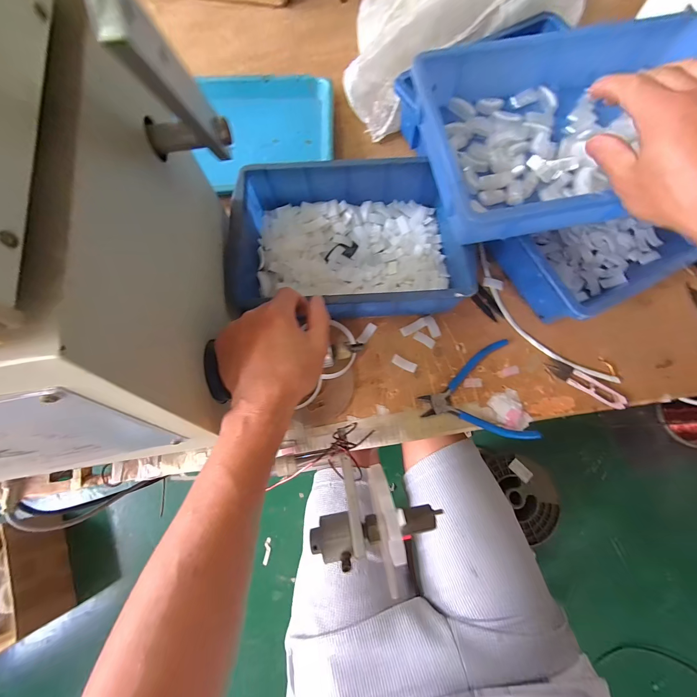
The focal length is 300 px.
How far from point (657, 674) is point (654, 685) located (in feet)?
0.094

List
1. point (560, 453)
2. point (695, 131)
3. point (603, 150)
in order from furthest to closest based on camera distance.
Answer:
point (560, 453) > point (603, 150) > point (695, 131)

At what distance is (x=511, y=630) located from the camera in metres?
0.335

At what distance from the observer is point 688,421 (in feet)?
3.258

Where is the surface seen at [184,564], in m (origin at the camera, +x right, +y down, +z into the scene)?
(-0.105, 0.138, 0.190)

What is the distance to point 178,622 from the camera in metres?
0.180

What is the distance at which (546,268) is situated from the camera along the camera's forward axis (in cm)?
35.6

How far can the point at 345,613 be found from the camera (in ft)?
1.182

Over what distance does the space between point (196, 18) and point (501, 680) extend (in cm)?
116.8

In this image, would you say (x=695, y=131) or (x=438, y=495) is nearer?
(x=695, y=131)

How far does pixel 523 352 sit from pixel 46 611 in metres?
1.525

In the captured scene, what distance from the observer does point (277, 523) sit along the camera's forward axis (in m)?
1.015

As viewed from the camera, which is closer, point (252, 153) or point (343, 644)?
point (343, 644)

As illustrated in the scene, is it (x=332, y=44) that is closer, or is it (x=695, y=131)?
(x=695, y=131)

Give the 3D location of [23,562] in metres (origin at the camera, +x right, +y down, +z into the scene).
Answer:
(-0.952, 0.626, 0.875)

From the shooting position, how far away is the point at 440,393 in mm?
386

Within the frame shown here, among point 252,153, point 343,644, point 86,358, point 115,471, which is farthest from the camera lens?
point 252,153

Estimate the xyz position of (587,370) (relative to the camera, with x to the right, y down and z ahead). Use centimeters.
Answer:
(31.7, 3.0, 39.7)

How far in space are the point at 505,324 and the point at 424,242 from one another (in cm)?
16.2

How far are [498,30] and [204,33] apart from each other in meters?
0.554

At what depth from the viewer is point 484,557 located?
0.374 metres

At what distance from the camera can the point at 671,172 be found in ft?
0.707

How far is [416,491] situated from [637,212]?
405mm
